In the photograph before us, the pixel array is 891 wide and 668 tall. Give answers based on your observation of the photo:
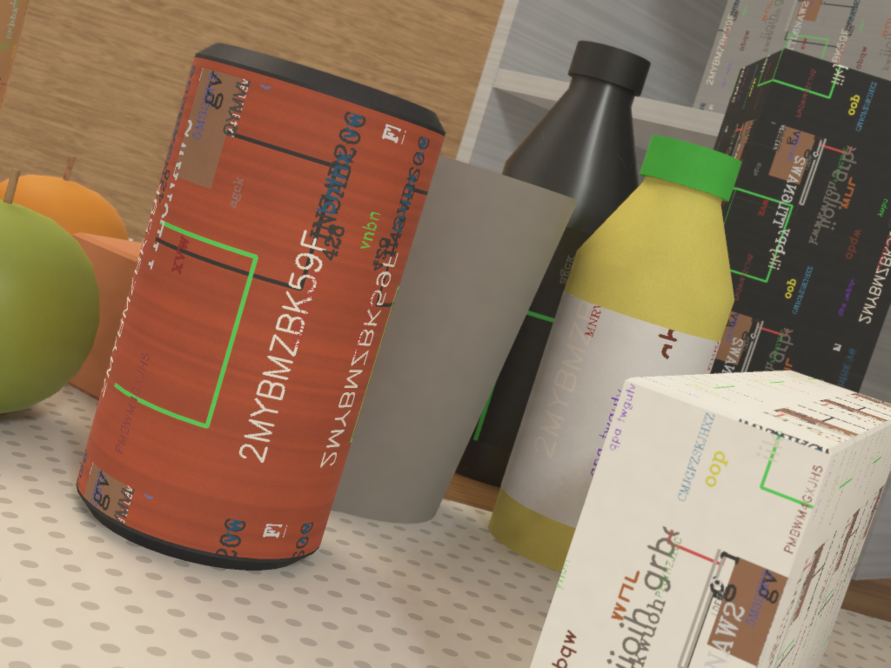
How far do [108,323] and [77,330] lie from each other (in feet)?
0.211

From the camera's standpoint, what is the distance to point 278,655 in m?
0.256

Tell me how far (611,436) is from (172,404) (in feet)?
0.383

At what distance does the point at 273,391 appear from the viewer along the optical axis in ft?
0.938

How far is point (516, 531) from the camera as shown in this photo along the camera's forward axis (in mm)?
387

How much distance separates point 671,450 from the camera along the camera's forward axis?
8.35 inches

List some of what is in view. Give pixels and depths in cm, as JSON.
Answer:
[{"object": "can", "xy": [257, 310], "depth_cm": 28.1}]

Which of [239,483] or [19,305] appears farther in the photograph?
[19,305]

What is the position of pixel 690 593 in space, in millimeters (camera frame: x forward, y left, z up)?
(210, -43, -45)

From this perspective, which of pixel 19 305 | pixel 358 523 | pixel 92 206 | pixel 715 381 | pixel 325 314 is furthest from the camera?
pixel 92 206

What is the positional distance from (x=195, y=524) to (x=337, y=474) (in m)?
0.040

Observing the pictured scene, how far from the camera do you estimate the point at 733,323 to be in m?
0.451

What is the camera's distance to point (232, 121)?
0.279 meters

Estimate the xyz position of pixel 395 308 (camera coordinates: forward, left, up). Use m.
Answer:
(0.356, 0.015, 0.008)

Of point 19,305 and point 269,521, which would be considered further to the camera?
point 19,305

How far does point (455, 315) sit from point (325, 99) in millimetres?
101

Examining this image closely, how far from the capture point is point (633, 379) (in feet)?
0.708

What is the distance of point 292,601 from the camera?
28.9 cm
